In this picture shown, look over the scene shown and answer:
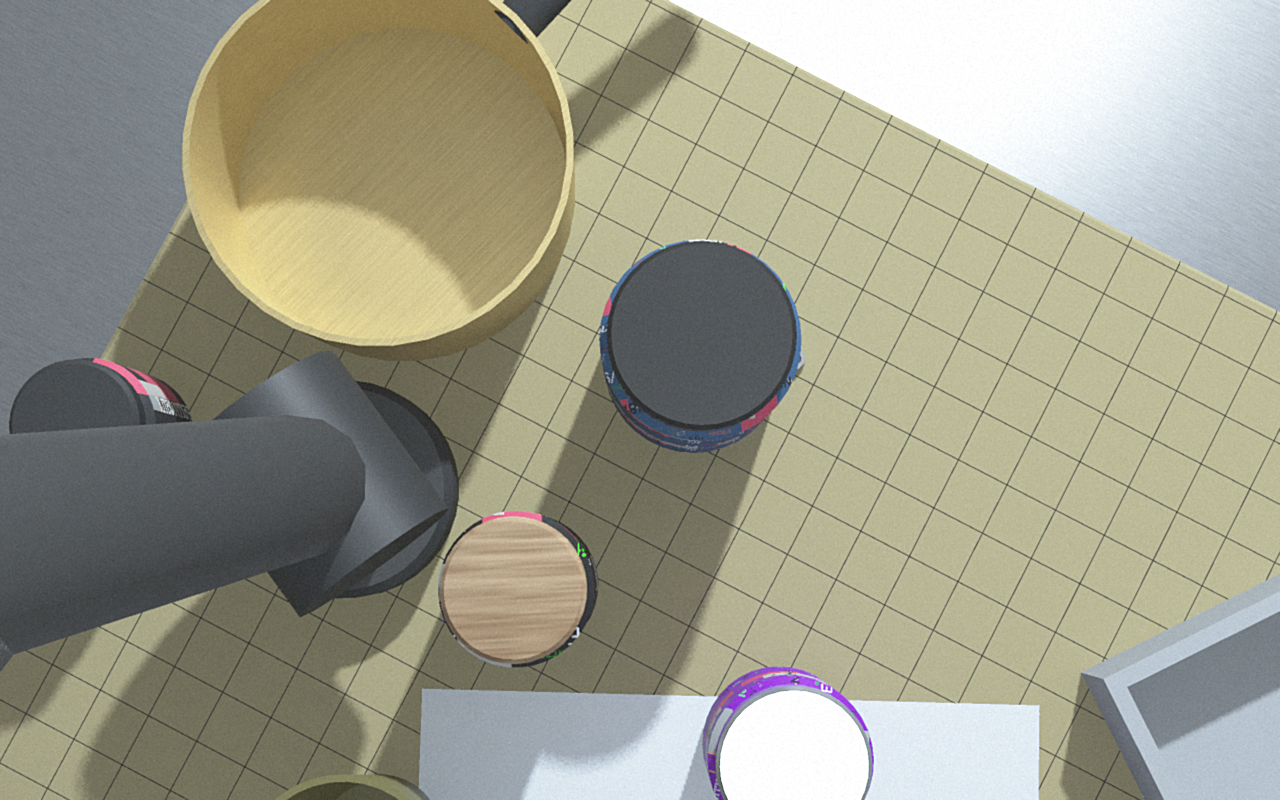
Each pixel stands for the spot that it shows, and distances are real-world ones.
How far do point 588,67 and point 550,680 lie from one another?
11.64 inches

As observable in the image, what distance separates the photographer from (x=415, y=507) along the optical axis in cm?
78.2

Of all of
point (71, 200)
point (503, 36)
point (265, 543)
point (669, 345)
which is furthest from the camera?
point (71, 200)

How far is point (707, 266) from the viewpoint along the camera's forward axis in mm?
789

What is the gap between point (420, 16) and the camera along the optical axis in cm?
90.5

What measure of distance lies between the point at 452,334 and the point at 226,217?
13.2cm

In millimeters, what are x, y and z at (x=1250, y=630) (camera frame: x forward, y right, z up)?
(905, 289, -109)

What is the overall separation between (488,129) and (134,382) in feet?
0.690

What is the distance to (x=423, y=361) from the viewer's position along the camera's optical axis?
3.011ft

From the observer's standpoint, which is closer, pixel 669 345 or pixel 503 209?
pixel 669 345

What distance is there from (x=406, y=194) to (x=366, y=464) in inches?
7.47

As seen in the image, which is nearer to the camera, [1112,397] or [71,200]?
[1112,397]

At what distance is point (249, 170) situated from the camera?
92.1cm

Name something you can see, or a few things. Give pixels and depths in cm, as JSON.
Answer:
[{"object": "jar", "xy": [699, 345], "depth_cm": 78.6}]

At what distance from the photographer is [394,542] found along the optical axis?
781mm

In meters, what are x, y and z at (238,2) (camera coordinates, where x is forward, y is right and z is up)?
(1.799, -0.378, 0.374)

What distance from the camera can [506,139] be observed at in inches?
36.29

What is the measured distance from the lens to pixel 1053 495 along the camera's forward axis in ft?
2.994
